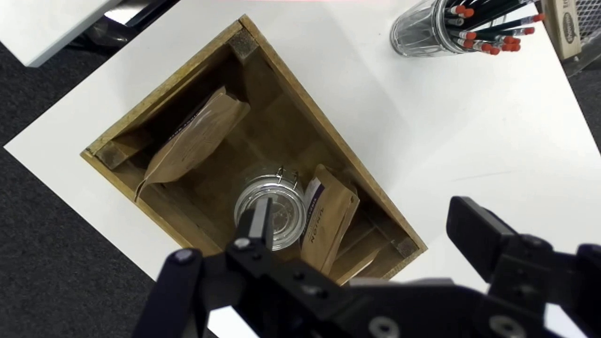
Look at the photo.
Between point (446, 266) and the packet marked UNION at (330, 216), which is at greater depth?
Point (446, 266) is deeper.
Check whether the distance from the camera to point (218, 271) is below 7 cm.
No
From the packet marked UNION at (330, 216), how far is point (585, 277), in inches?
Approximately 10.6 in.
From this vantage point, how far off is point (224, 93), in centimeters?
Looks like 29.6 cm.
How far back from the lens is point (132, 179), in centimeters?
Depth: 35.8 cm.
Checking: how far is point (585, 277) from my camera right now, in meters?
Looks like 0.105 m.
